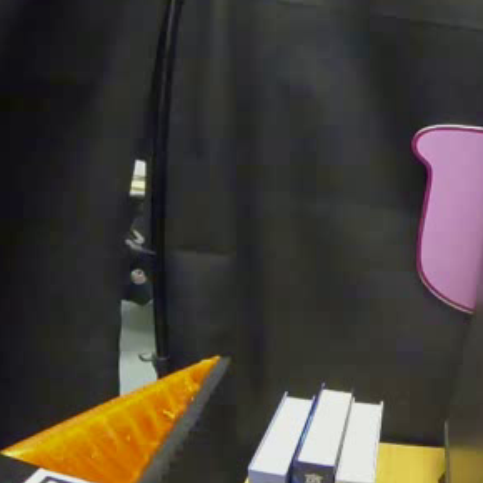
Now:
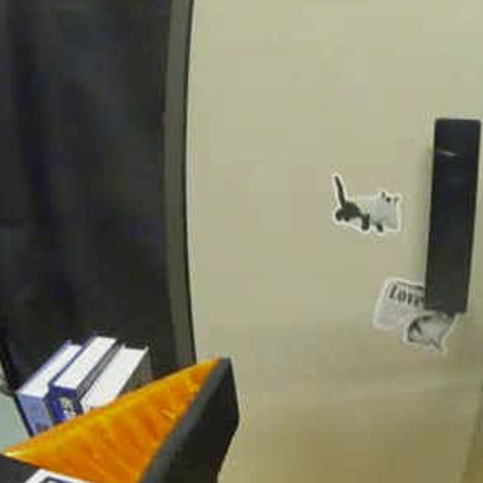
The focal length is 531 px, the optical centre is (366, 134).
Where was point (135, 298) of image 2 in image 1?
[343, 339]
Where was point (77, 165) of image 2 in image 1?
[303, 185]
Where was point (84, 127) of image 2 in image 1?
[317, 141]
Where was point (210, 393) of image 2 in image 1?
on the gripper
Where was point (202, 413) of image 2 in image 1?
on the gripper
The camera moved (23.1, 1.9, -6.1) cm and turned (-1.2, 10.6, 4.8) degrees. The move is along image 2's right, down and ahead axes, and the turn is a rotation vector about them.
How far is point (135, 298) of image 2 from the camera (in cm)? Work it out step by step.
Match in image 1: (343, 339)
Lens distortion: too large to triangulate
Estimated depth: about 73.1 cm
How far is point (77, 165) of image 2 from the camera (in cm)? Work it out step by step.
Match in image 1: (303, 185)
Lens distortion: too large to triangulate
Estimated depth: about 70.3 cm
